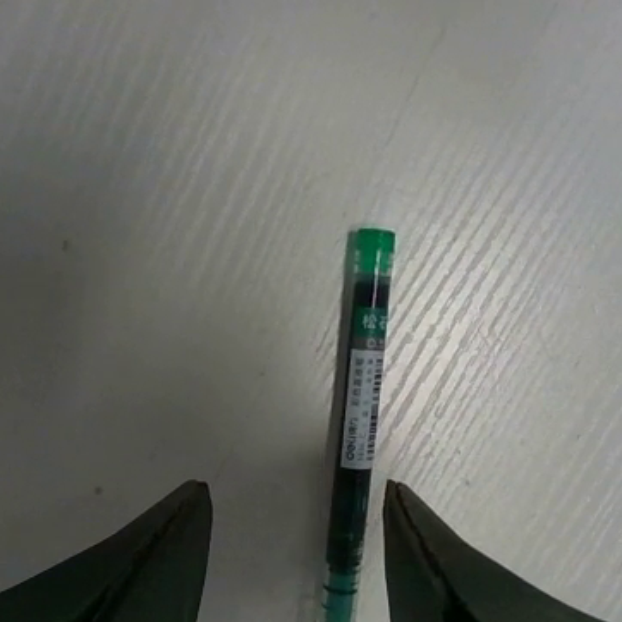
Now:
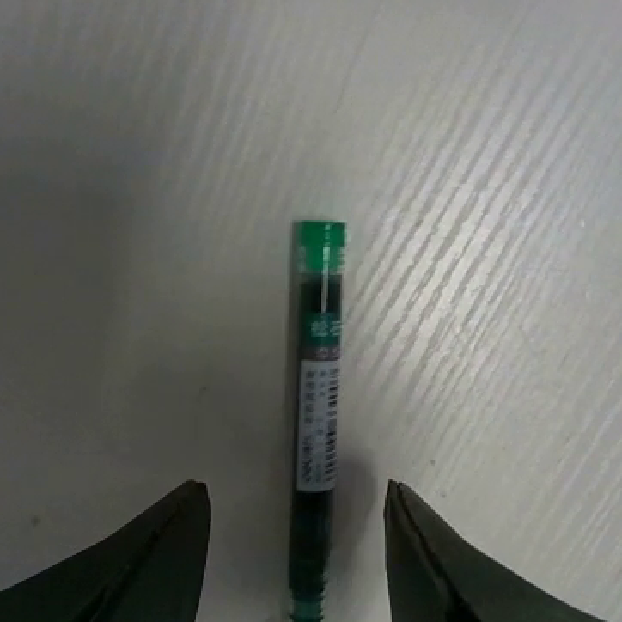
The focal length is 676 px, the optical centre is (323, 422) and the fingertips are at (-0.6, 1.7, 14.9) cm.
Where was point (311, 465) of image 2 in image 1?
[355, 444]
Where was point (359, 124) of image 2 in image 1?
[409, 151]
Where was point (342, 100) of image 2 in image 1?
[396, 131]
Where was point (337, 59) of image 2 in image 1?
[393, 97]
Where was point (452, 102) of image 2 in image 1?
[487, 138]
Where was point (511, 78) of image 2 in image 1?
[536, 122]
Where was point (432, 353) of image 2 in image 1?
[462, 352]
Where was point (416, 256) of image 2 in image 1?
[451, 268]
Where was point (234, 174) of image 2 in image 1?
[300, 189]
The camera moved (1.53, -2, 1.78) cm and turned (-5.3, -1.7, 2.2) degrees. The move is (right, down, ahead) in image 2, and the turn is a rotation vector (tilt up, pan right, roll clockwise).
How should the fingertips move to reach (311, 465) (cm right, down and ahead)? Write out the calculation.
Same point in image 1: (355, 444)
Lens distortion: small
Corrected for the turn = (355, 444) rotated by (5.3, 1.7, -2.2) degrees = (375, 380)
Parallax in y = 380 - 465 = -85 px
Pixels from centre = 380 - 422 = -42 px
Depth = (focal length * move down - pixels from centre * move ahead) / parallax = (676 * (-2) - (-42) * 1.78) / (-85) = (-1352 - (-74.76)) / (-85) = -1277.24 / (-85) = 15.0 cm
Right of the camera = (x - centre x) * depth / focal length = (311 - 323) * 15.0 / 676 = -0.3 cm
Down from the camera = (y - centre y) * depth / focal length = (465 - 422) * 15.0 / 676 = 1.0 cm
From the fingertips = (right, down, depth) - fingertips = (-0.3, 1.0, 15.0) - (-0.6, 1.7, 14.9) = (0.3, -0.7, 0.1) cm
Between the fingers? maybe
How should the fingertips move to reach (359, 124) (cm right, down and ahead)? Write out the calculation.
Same point in image 1: (409, 151)
Lens distortion: small
Corrected for the turn = (409, 151) rotated by (5.3, 1.7, -2.2) degrees = (421, 70)
Parallax in x = 421 - 359 = 62 px
Pixels from centre = 421 - 323 = 98 px
Depth = (focal length * move right - pixels from centre * move ahead) / parallax = (676 * 1.53 - 98 * 1.78) / 62 = (1034.28 - 174.44) / 62 = 859.84 / 62 = 13.9 cm
Right of the camera = (x - centre x) * depth / focal length = (359 - 323) * 13.9 / 676 = 0.7 cm
Down from the camera = (y - centre y) * depth / focal length = (124 - 422) * 13.9 / 676 = -6.1 cm
From the fingertips = (right, down, depth) - fingertips = (0.7, -6.1, 13.9) - (-0.6, 1.7, 14.9) = (1.3, -7.8, -1.0) cm
Between the fingers? no
